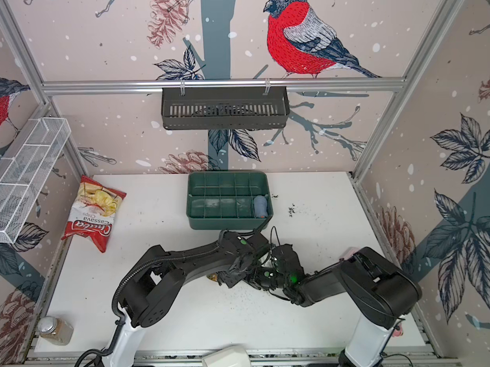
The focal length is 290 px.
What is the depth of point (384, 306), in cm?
48.0
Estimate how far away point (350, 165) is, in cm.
122.6
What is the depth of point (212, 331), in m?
0.832
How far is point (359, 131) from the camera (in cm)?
109.4
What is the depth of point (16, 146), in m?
0.815
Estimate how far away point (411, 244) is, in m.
0.938
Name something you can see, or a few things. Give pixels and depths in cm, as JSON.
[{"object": "black hanging basket", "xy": [182, 110], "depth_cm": 94.7}, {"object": "red chips bag", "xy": [96, 204], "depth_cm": 105.2}, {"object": "glass jar with lid", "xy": [58, 332], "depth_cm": 76.2}, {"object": "grey rolled item in tray", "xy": [260, 203], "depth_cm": 104.0}]
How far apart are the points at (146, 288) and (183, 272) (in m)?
0.075
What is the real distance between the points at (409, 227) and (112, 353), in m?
0.965
